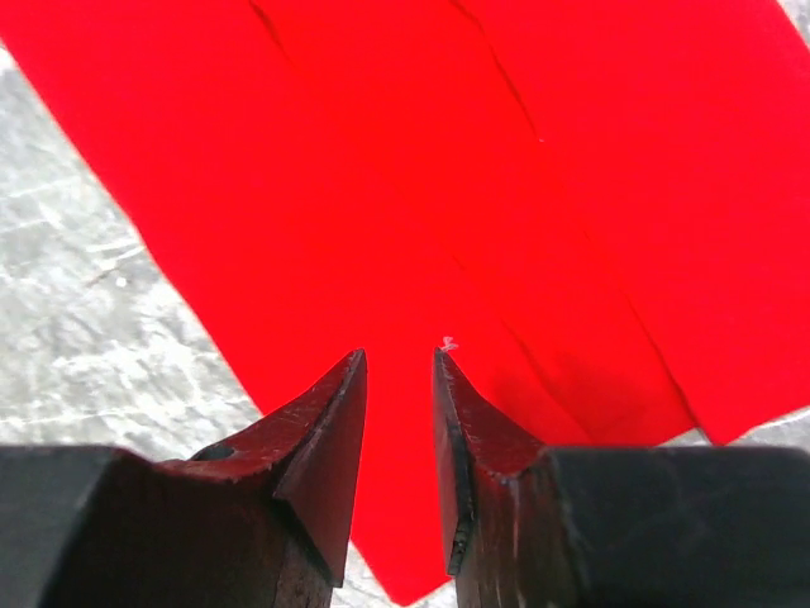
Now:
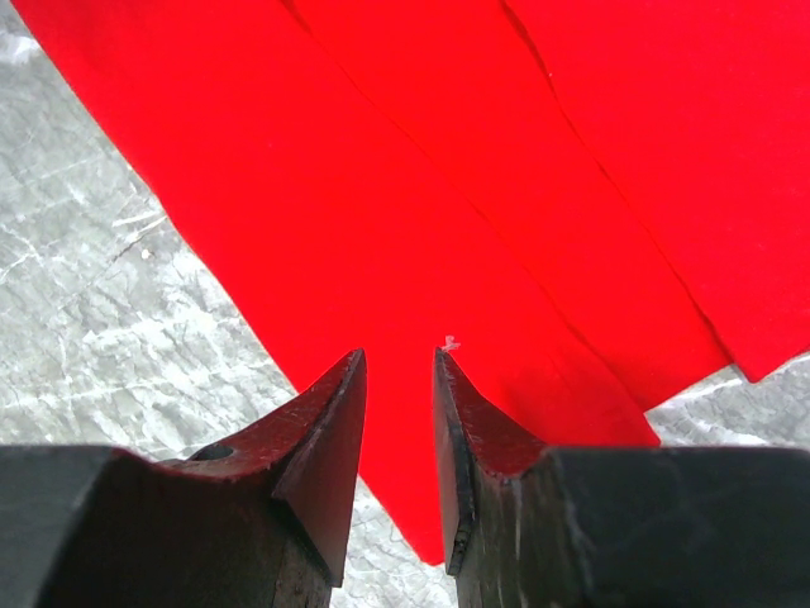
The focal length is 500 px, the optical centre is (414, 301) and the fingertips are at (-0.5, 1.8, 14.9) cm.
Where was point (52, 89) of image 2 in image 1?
[27, 106]
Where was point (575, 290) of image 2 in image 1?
[551, 348]
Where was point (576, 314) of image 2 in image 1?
[551, 371]
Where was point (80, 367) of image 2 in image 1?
[49, 392]
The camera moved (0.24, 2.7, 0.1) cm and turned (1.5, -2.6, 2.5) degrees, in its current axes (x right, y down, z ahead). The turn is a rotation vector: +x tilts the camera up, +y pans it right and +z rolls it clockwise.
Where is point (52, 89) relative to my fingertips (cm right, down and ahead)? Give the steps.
Same point in image 1: (27, 106)
Lens distortion: small
With the camera's turn undone = (27, 106) rotated by (-1.5, 2.6, -2.5) degrees = (58, 143)
Parallax in y = 143 - 89 = 54 px
Pixels from centre = 143 - 301 = -158 px
Depth = (focal length · move down - pixels from centre · move ahead) / parallax = (500 · 2.7 - (-158) · 0.1) / 54 = (1350 - (-15.8)) / 54 = 1365.8 / 54 = 25.3 cm
Right of the camera ≈ -18.6 cm
Down from the camera ≈ -10.9 cm
Offset = (right, down, depth) - fingertips = (-18.6, -10.9, 25.3) - (-0.5, 1.8, 14.9) = (-18.1, -12.7, 10.4) cm
Would the fingertips close on that exact spot? no
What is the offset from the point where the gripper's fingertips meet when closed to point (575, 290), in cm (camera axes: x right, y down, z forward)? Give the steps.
Same point in image 1: (551, 348)
Lens distortion: small
With the camera's turn undone = (551, 348) rotated by (-1.5, 2.6, -2.5) degrees = (578, 355)
Parallax in y = 355 - 290 = 65 px
Pixels from centre = 355 - 301 = 54 px
Depth = (focal length · move down - pixels from centre · move ahead) / parallax = (500 · 2.7 - 54 · 0.1) / 65 = (1350 - 5.4) / 65 = 1344.6 / 65 = 20.7 cm
Right of the camera = (x - centre x) · depth / focal length = (575 - 414) · 20.7 / 500 = 6.7 cm
Down from the camera = (y - centre y) · depth / focal length = (290 - 301) · 20.7 / 500 = -0.5 cm
Offset = (right, down, depth) - fingertips = (6.7, -0.5, 20.7) - (-0.5, 1.8, 14.9) = (7.2, -2.3, 5.8) cm
Would the fingertips close on that exact spot? no
